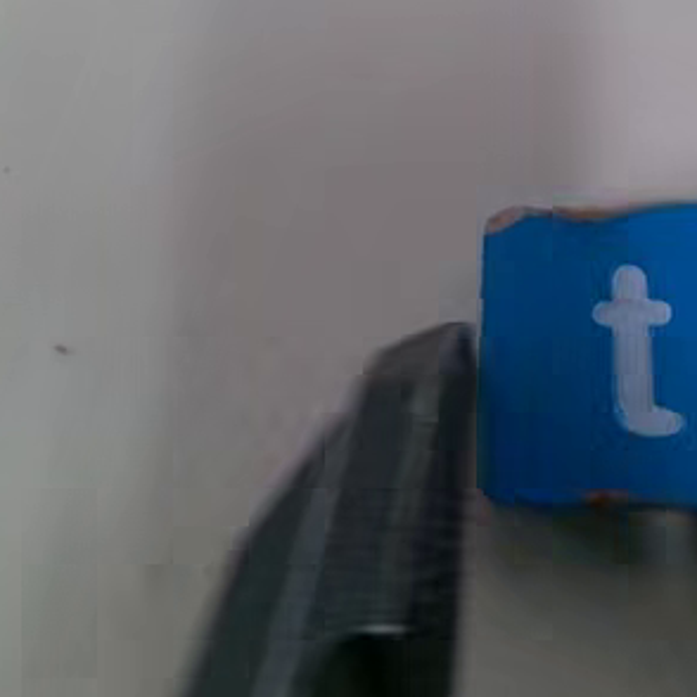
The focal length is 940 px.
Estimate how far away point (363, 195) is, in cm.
11.0
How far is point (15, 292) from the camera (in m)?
0.111
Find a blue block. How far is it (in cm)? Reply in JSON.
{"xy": [636, 382], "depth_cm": 9.7}
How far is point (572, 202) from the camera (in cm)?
10.5
